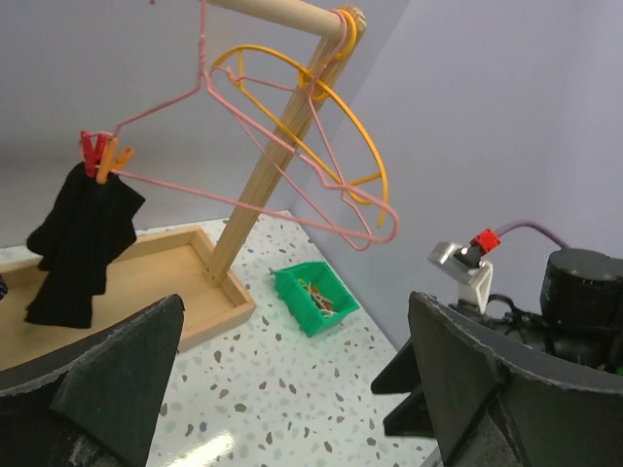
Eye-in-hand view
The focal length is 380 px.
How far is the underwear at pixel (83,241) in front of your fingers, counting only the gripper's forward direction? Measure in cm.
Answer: 21.7 centimeters.
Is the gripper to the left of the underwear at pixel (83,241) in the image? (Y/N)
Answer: N
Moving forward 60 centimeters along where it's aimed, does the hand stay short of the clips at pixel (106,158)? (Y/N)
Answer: N
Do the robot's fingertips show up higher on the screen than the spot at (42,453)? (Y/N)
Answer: Y.
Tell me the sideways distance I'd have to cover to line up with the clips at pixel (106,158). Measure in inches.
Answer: Maybe 8.8 inches to the left.
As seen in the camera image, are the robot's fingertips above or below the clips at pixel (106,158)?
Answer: The robot's fingertips appear below the clips at pixel (106,158) in the camera image.
